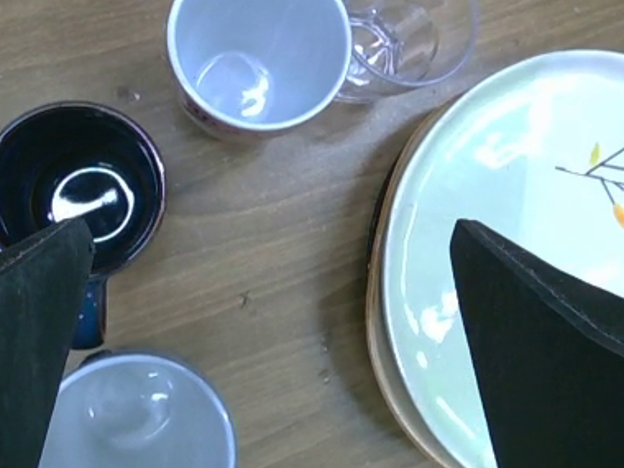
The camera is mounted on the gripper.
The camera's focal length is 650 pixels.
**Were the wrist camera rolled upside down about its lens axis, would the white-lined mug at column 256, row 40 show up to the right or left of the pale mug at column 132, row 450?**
left

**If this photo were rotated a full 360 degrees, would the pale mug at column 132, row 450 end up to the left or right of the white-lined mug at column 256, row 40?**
left

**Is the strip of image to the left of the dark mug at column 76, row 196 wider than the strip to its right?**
no

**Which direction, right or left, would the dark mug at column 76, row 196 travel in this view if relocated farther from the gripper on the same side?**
left

